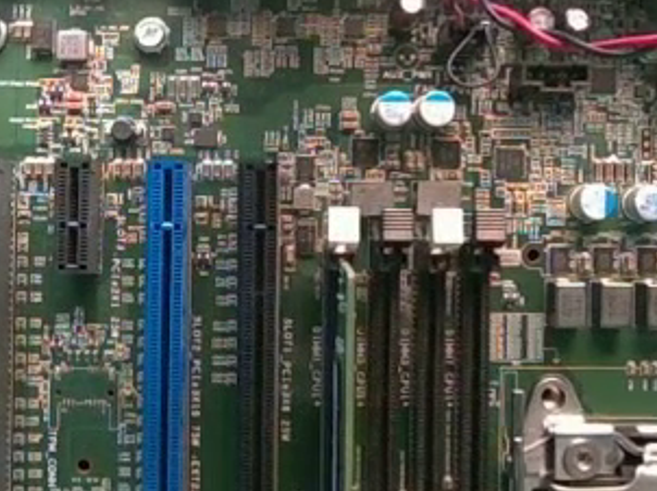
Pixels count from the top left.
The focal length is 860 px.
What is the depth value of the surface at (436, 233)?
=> 18.0 cm
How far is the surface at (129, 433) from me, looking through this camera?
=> 19.8 cm
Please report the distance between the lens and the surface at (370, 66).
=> 19.7 cm
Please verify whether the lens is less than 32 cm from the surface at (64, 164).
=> yes
